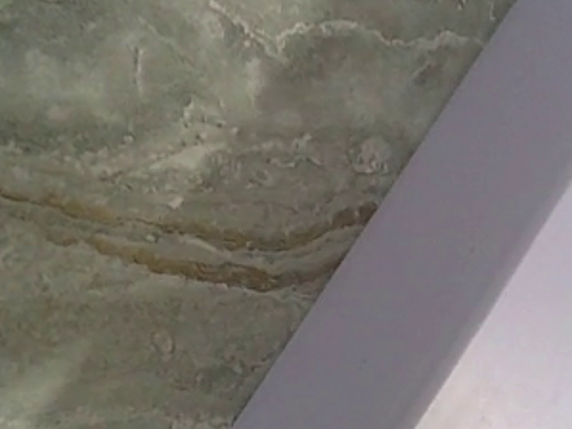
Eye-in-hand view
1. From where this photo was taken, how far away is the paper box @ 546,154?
Estimated at 10.5 cm.
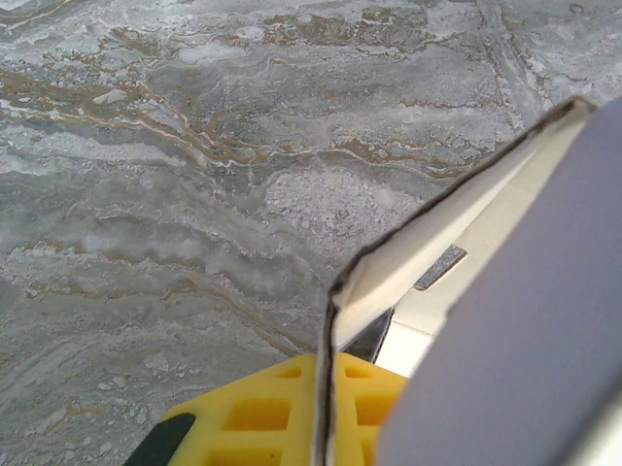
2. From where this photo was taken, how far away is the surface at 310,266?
Estimated at 18.8 cm.
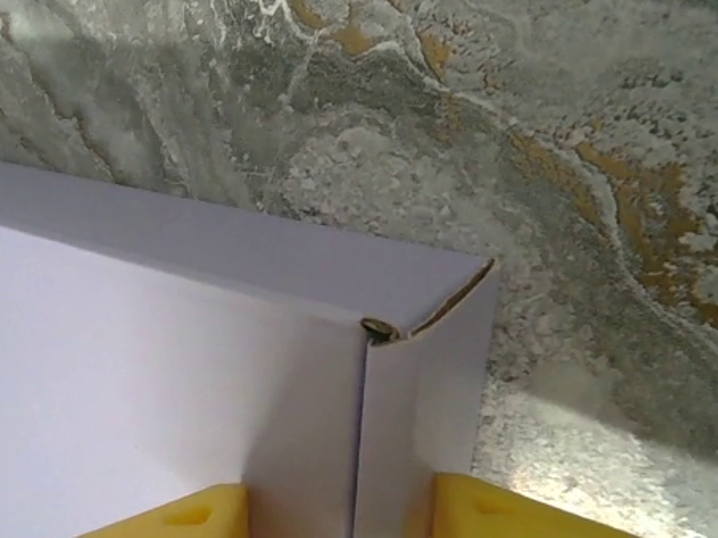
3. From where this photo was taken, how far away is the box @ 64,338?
Estimated at 10.0 cm.
